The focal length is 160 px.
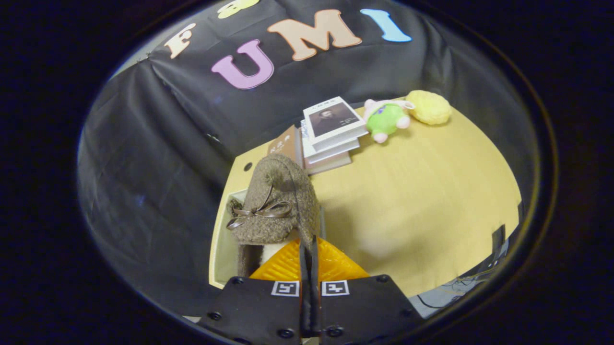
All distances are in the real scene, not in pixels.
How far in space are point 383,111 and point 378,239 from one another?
0.414 m

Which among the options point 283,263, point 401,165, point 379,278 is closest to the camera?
point 379,278

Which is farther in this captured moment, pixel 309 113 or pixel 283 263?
pixel 309 113

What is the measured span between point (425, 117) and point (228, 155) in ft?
3.754

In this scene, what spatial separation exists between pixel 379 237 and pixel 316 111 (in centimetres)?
53.2

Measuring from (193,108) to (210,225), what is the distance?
857mm

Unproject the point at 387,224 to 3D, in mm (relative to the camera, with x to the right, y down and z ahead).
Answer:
(186, 128, 332)

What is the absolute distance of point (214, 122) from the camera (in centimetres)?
84.0

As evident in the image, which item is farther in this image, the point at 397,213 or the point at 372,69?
the point at 372,69

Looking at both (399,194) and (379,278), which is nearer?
(379,278)

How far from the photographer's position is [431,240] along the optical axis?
256 millimetres

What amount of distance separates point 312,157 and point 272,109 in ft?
1.836

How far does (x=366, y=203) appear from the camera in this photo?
0.390 meters

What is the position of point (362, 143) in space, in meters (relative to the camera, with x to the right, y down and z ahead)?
(0.175, -0.135, 0.504)

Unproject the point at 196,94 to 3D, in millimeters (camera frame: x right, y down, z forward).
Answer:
(-710, -605, 640)

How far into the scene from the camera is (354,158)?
19.11 inches

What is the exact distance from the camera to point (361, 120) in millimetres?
414

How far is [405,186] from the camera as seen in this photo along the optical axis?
363mm

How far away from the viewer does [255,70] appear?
1.962ft

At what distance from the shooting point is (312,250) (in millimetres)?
117

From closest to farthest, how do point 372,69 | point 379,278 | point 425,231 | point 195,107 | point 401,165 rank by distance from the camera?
point 379,278, point 425,231, point 401,165, point 372,69, point 195,107

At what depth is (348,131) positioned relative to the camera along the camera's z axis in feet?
1.346

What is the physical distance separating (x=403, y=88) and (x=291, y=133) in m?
0.682
